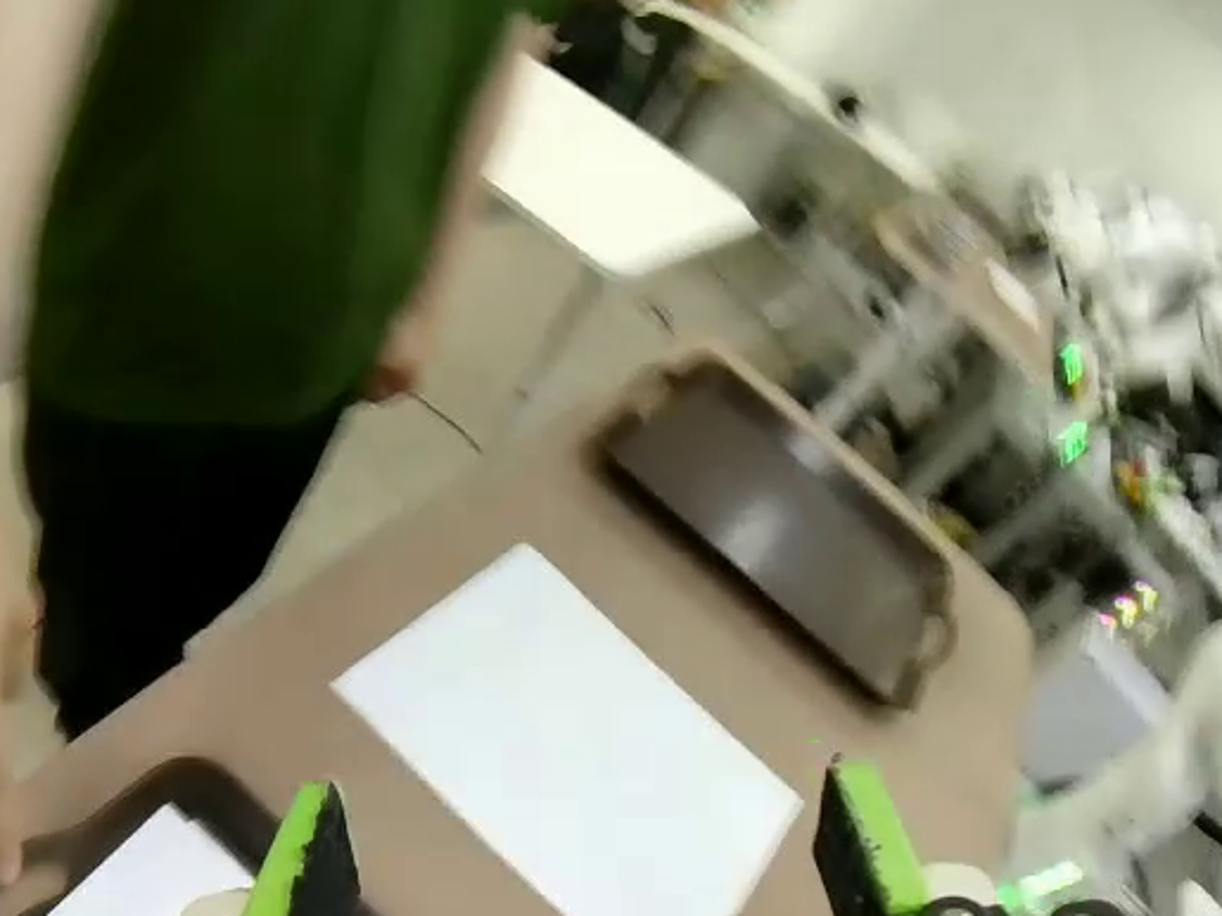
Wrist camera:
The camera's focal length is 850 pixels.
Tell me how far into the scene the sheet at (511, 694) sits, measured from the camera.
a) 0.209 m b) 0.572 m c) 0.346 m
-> b) 0.572 m
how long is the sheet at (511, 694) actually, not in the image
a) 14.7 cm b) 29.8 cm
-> b) 29.8 cm
